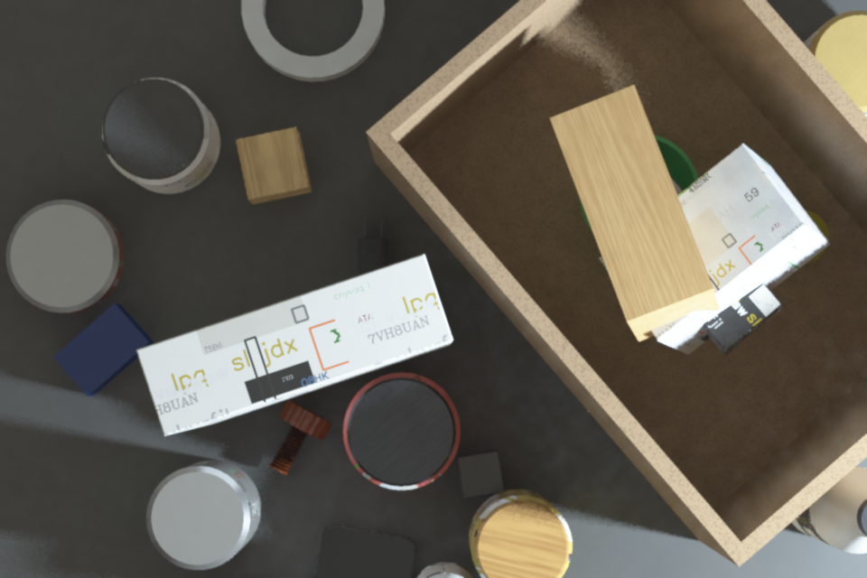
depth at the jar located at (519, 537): 1.59 metres.
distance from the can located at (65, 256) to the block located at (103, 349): 0.08 metres.
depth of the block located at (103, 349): 1.67 metres.
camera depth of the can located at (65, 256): 1.67 metres.
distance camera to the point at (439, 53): 1.71 metres.
